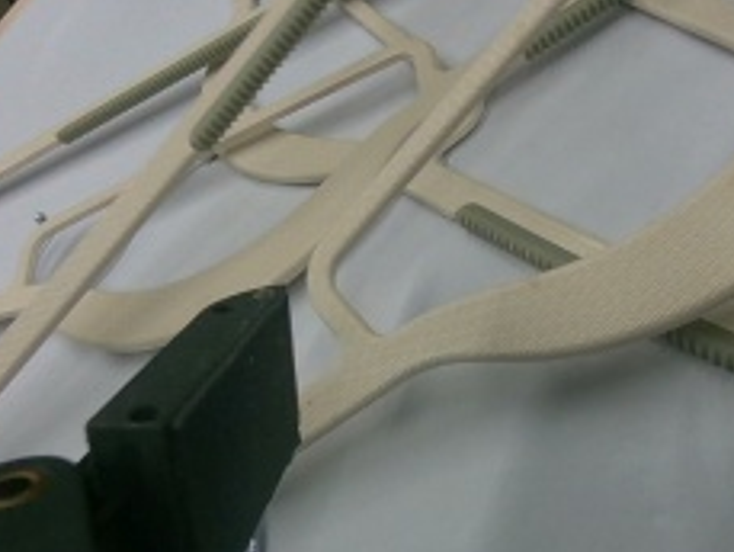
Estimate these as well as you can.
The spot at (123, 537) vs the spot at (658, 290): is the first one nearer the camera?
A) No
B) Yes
B
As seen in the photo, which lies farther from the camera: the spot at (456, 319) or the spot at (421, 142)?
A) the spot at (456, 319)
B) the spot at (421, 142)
B
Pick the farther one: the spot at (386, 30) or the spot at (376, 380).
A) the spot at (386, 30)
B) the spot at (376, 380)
A
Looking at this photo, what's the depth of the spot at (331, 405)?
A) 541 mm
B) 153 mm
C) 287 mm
B
